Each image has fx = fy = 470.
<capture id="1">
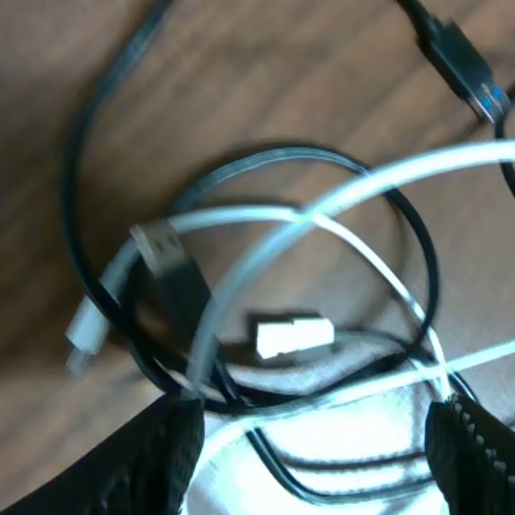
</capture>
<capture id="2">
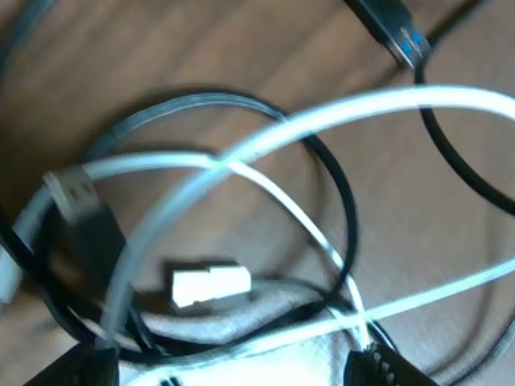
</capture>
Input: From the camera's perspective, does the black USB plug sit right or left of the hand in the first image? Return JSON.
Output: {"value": "right"}
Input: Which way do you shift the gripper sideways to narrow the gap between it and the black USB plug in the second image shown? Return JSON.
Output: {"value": "right"}
